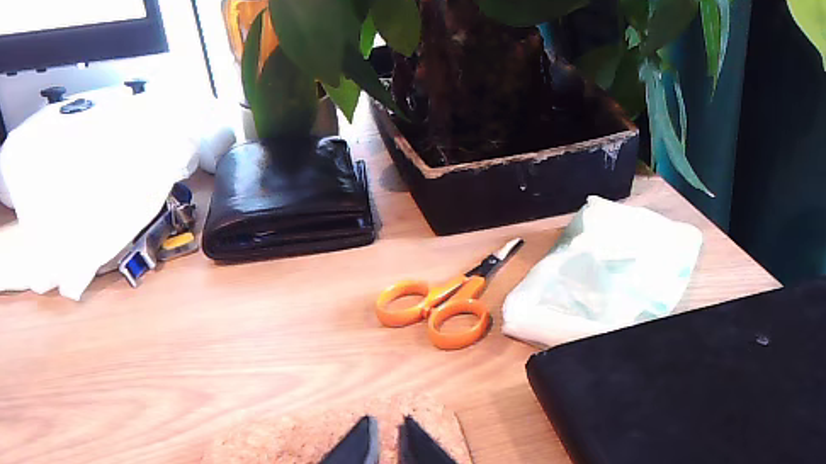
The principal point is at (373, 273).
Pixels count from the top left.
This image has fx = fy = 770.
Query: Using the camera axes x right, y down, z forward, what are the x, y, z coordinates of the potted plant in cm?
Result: (7.7, -8.6, 48.3)
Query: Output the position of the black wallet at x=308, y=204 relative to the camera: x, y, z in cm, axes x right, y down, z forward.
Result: (-3.6, -3.8, 42.3)
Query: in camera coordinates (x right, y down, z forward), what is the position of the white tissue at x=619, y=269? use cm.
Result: (10.6, -0.2, 33.3)
